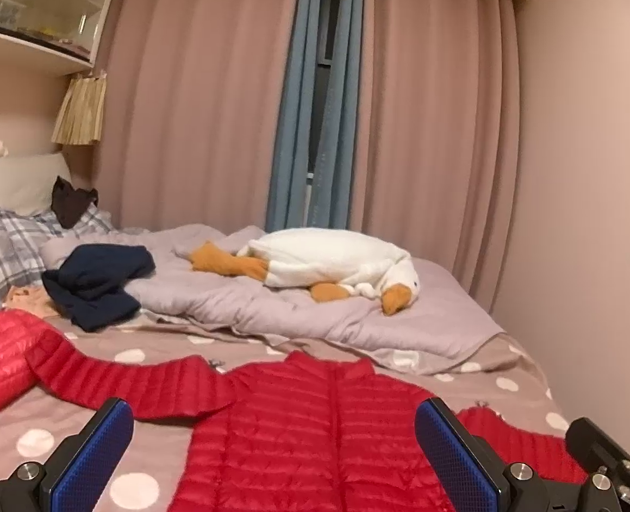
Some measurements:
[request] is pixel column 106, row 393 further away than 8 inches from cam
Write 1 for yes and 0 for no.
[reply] 1
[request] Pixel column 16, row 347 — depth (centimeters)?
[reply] 43.2 centimeters
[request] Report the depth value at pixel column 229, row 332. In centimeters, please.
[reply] 80.4 centimeters
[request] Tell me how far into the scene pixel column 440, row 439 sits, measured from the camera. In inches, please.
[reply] 3.5 inches
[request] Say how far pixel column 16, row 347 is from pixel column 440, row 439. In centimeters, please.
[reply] 70.2 centimeters
